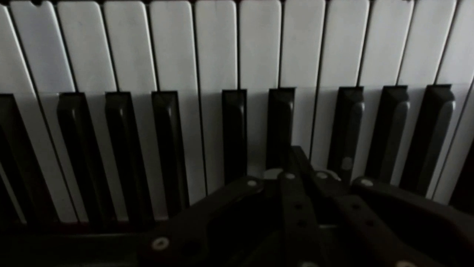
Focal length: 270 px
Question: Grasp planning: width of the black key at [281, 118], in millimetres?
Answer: Approximately 15mm.

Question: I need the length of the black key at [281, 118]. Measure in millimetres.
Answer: About 49mm.

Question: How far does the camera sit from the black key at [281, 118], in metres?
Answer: Estimated at 0.162m.

